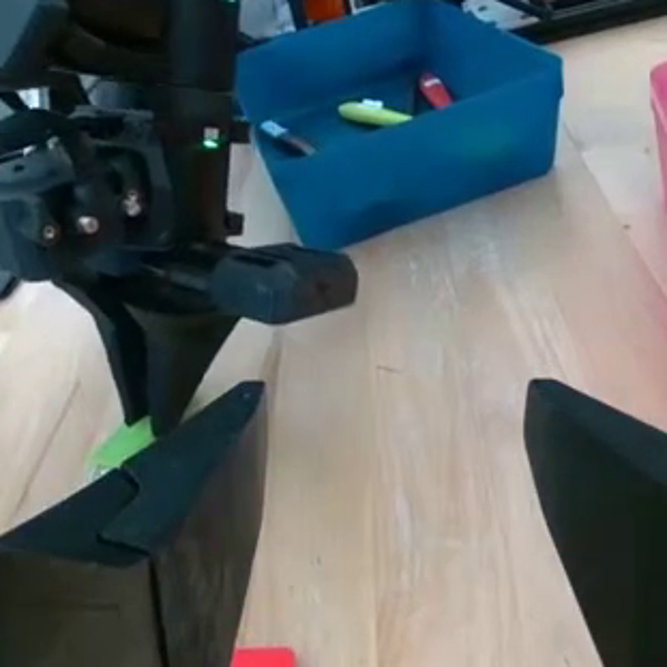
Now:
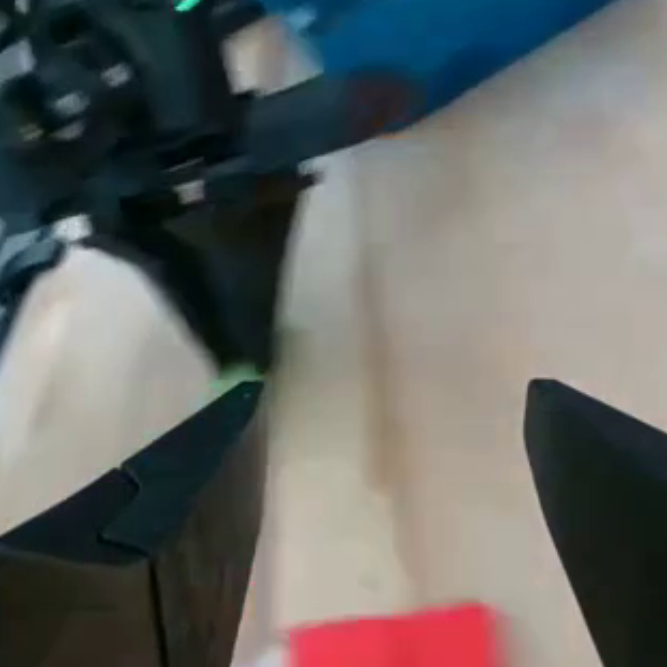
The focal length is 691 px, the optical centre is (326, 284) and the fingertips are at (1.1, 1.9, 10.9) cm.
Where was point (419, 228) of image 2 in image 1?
[324, 342]
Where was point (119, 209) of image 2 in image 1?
[96, 280]
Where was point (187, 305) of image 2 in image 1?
[119, 366]
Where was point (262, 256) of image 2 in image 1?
[197, 347]
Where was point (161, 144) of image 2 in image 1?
[152, 246]
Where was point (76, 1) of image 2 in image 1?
[119, 118]
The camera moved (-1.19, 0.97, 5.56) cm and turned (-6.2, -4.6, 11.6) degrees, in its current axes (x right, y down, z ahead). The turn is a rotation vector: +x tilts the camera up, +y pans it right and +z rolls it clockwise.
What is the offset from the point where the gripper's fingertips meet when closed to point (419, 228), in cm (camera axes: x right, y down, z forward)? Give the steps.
Same point in image 1: (324, 342)
Lens distortion: small
Without the rotation = (324, 342) rotated by (6.2, 4.6, -11.6) degrees = (383, 261)
Shift in x = 383 − 419 = -36 px
Pixels from centre = 383 − 326 = 57 px
Depth = (focal length × move right − pixels from centre × move ahead) ÷ shift = (691 × (-1.19) − 57 × 5.56) ÷ (-36) = (-822.29 − 316.92) ÷ (-36) = -1139.21 ÷ (-36) = 31.6 cm
Right of the camera = (x − centre x) × depth ÷ focal length = (419 − 326) × 31.6 ÷ 691 = 4.3 cm
Down from the camera = (y − centre y) × depth ÷ focal length = (228 − 284) × 31.6 ÷ 691 = -2.6 cm
Offset = (right, down, depth) − fingertips = (4.3, -2.6, 31.6) − (1.1, 1.9, 10.9) = (3.2, -4.5, 20.7) cm
Would the fingertips close on that exact spot? no
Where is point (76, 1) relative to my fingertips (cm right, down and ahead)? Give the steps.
Same point in image 1: (119, 118)
Lens distortion: small
Without the rotation = (119, 118) rotated by (6.2, 4.6, -11.6) degrees = (136, 82)
Shift in y = 82 − 1 = 81 px
Pixels from centre = 82 − 284 = -202 px
Depth = (focal length × move down − pixels from centre × move ahead) ÷ shift = (691 × 0.97 − (-202) × 5.56) ÷ 81 = (670.27 − (-1123.12)) ÷ 81 = 1793.39 ÷ 81 = 22.1 cm
Right of the camera ≈ -8.1 cm
Down from the camera ≈ -9.2 cm
Offset = (right, down, depth) − fingertips = (-8.1, -9.2, 22.1) − (1.1, 1.9, 10.9) = (-9.2, -11.1, 11.2) cm
Would the fingertips close on that exact spot? no
